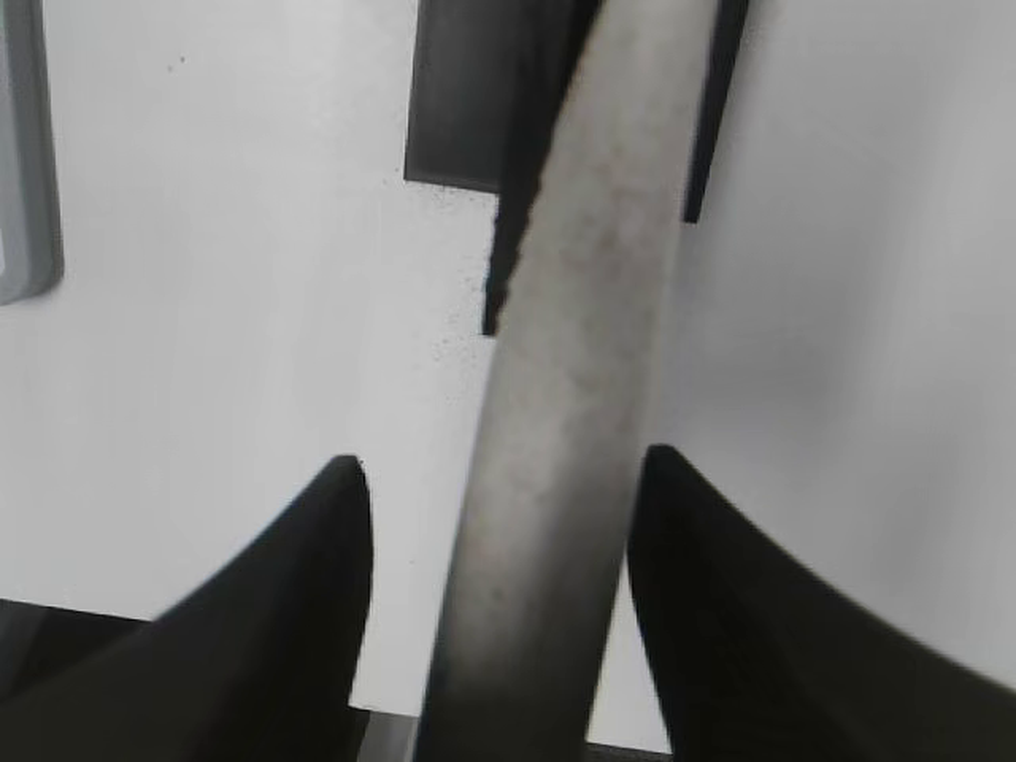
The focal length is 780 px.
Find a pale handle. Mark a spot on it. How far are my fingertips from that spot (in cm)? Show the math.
Where the fingertips would meet: pixel (503, 514), depth ≈ 12.1 cm
Pale handle: pixel (580, 351), depth ≈ 7.0 cm
Ahead = object depth - fingertip depth = 7.0 - 12.1 = -5.1 cm
Right of the fingertips ≈ 0.7 cm
Down from the fingertips ≈ -2.5 cm
Distance = √(ahead² + right² + down²) = √((-5.1)² + 0.7² + (-2.5)²) = 5.7 cm
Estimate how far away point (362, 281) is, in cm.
21.7
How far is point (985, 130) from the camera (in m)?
0.196
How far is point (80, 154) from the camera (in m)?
0.207
